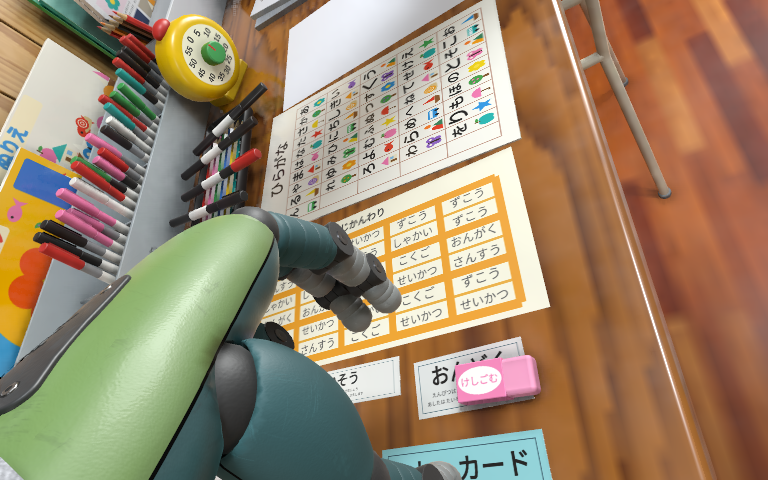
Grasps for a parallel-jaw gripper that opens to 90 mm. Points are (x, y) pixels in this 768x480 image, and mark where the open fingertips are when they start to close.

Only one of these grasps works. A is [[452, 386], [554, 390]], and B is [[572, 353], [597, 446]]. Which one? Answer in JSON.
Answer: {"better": "A", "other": "misses"}

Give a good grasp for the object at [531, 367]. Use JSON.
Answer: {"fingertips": [[495, 344], [505, 421]]}

